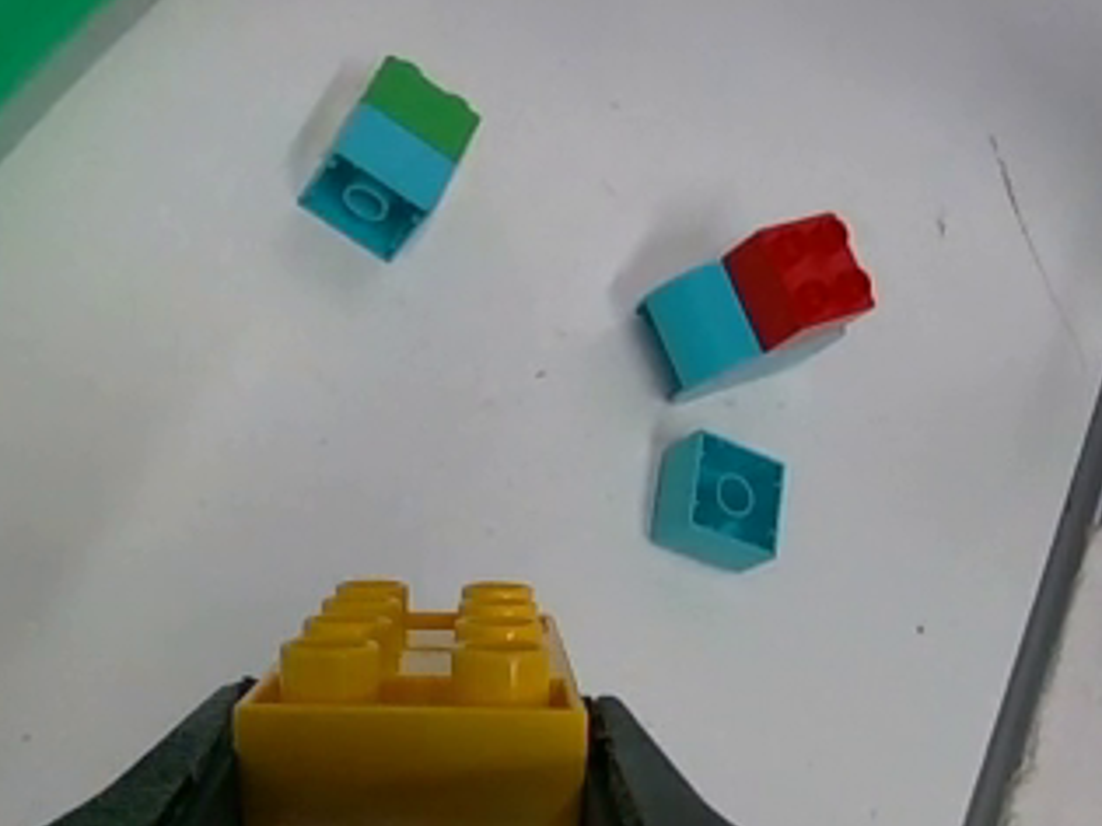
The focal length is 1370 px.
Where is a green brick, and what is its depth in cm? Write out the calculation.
Location: (397, 92)
Edge pixels: (375, 73), (471, 139)
Apparent span = √((471 - 375)² + (139 - 73)²) = 116 px
Actual span ≈ 3.1 cm
Distance from the camera = focal length × actual span / apparent span = 1370 × 3.1 / 116 = 36.6 cm
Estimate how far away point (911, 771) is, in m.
0.435
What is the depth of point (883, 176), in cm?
50.4
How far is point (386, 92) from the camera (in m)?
0.376
